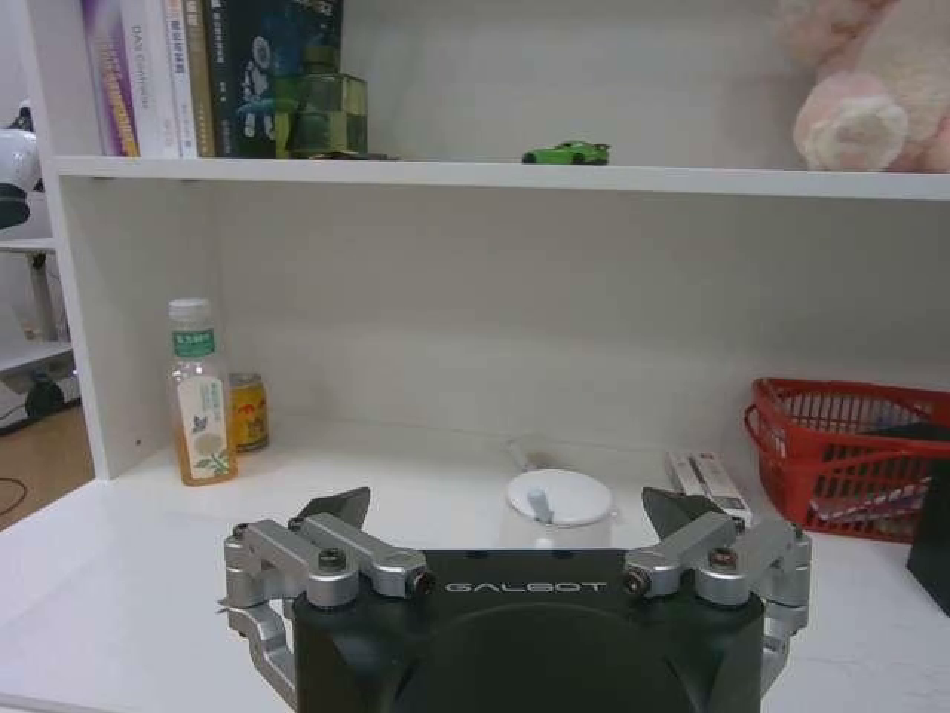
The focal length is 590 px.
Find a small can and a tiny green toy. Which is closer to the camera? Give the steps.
Small can: pixel (248, 397), depth ≈ 70.9 cm
Tiny green toy: pixel (572, 152), depth ≈ 52.5 cm
Depths: 52.5 < 70.9
Answer: tiny green toy
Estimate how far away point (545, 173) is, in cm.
47.2
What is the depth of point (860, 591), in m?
0.50
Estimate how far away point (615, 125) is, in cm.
67.1
